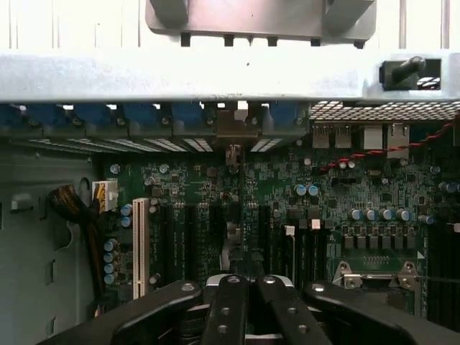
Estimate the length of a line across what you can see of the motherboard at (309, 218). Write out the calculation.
True span ≈ 27.1 cm
Edges: (114, 211), (435, 223)
Apparent span = sqrt((435 - 114)^2 + (223 - 211)^2) = 321 px
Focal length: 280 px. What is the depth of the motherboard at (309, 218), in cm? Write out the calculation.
Depth = focal length * true span / apparent span = 280 * 27.1 / 321 = 23.6 cm
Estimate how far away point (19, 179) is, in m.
0.153
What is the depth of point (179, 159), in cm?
23.8
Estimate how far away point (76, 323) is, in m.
0.210
